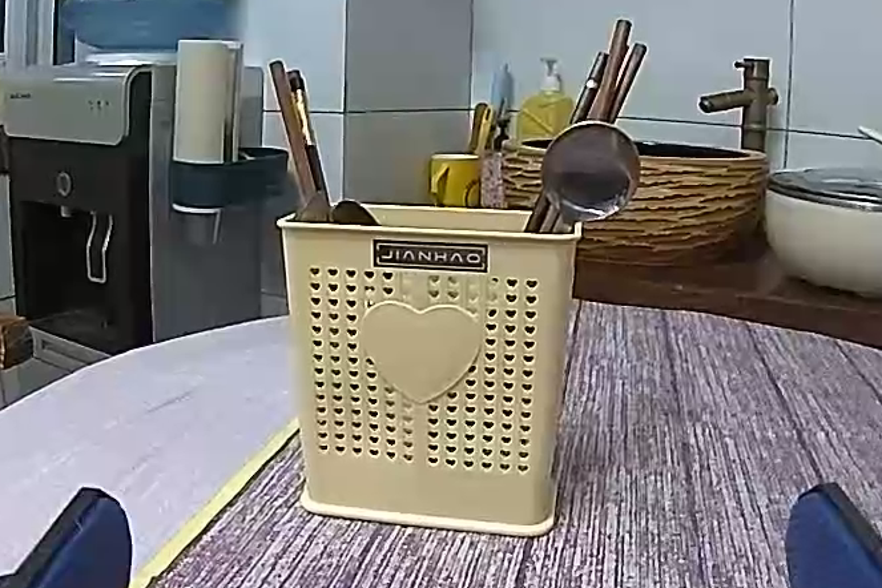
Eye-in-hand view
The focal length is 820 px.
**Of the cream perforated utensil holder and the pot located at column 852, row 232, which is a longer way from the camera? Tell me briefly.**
The pot, I'd say.

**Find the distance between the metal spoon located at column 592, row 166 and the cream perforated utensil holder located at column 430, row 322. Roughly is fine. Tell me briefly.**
Looks like 11 centimeters.

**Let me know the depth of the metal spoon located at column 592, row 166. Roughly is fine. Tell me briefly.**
38 centimeters or so.

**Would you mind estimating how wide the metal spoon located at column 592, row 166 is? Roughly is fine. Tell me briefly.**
5 centimeters wide.

